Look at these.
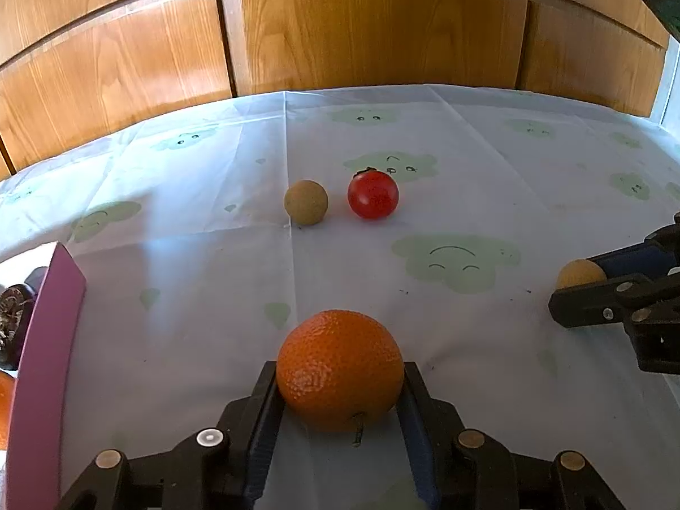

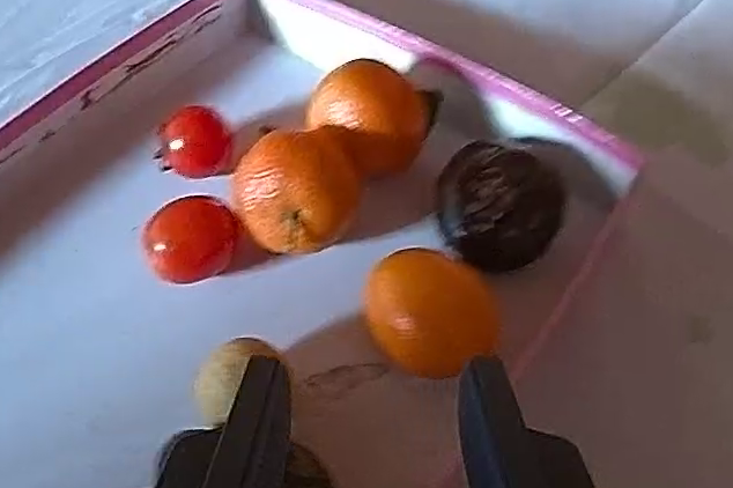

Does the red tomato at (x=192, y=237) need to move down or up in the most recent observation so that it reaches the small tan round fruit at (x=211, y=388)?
down
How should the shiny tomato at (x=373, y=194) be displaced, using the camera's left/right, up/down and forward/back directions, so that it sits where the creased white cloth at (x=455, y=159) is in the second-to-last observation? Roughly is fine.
right by 7 cm, then up by 5 cm, then forward by 6 cm
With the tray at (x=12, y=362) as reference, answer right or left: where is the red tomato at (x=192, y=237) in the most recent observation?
right
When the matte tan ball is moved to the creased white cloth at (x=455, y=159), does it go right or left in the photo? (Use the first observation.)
right
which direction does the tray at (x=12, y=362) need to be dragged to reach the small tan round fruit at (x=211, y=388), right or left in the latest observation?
right
